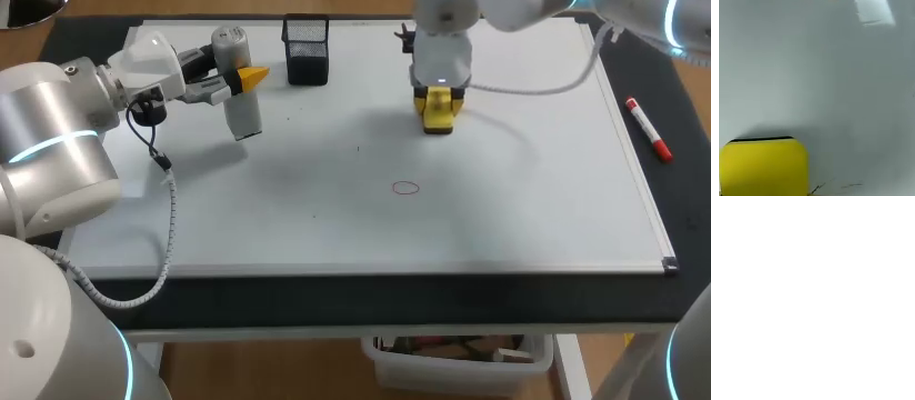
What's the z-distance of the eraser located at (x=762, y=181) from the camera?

0.086 m.

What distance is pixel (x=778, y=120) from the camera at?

0.126 m.

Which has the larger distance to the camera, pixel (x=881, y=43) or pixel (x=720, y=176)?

Pixel (x=881, y=43).

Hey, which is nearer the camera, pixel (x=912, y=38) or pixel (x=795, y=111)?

Pixel (x=795, y=111).

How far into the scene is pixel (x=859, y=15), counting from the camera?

0.150 m.

